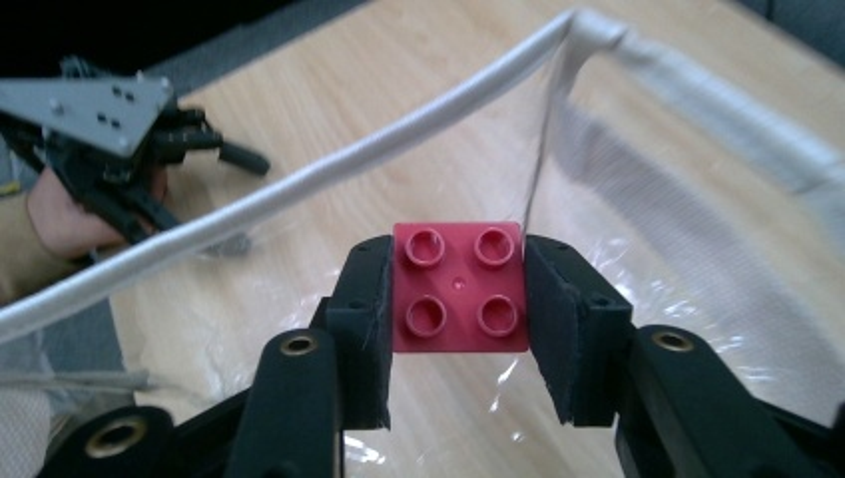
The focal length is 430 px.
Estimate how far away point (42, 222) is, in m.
0.312
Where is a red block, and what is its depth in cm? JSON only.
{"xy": [459, 277], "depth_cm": 10.8}
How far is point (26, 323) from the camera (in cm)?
11.0
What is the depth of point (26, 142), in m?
0.283
